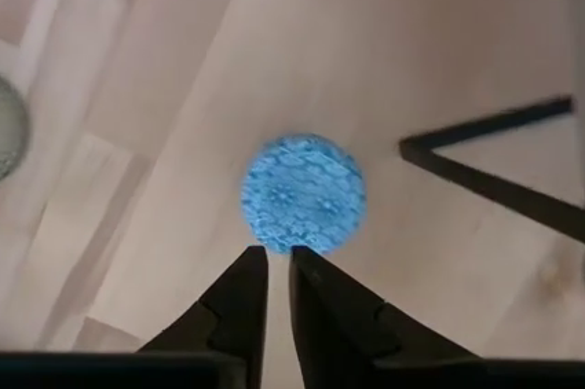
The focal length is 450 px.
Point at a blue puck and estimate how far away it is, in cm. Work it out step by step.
Position in the image: (303, 194)
Edge pixels: (240, 193), (364, 193)
Apparent span = 364 - 240 = 124 px
Real span: about 6.1 cm
Depth = focal length * real span / apparent span = 450 * 6.1 / 124 = 22.1 cm
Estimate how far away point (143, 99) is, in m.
0.249
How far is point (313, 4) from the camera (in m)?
0.239
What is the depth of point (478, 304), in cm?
27.6
